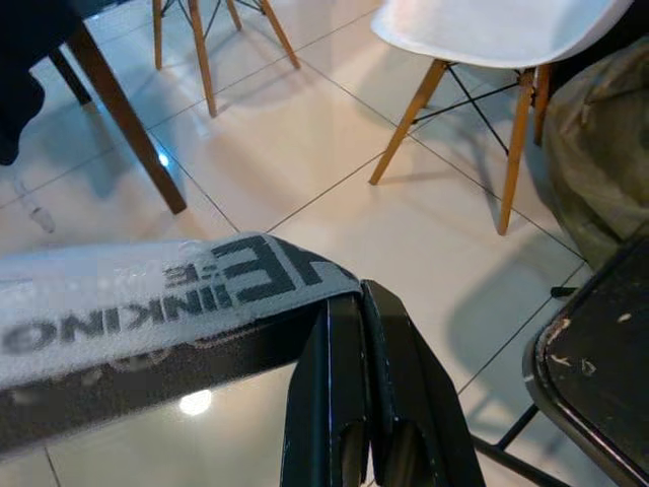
1. What's the distance from my viewpoint to the surface at (x=264, y=56)?
a: 2.34 m b: 1.26 m c: 8.10 m d: 4.36 m
b
2. Compared with the surface at (x=398, y=183), is the surface at (x=330, y=374) farther from the camera?
a: No b: Yes
a
3. What's the depth to the surface at (x=427, y=441)?
a: 0.04 m b: 0.03 m c: 0.06 m d: 0.10 m
c
